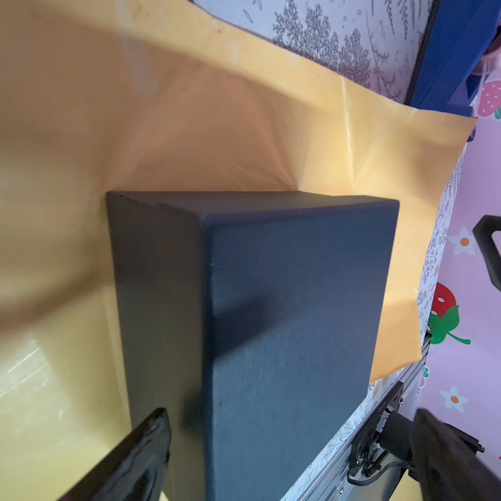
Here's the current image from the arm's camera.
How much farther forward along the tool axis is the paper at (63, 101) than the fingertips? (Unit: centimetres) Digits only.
5.4
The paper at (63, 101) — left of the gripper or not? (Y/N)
Y
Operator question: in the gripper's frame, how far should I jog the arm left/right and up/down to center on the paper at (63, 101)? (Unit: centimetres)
left 8.0, up 9.1
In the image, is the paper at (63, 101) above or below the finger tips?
above
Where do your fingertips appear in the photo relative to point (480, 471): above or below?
above
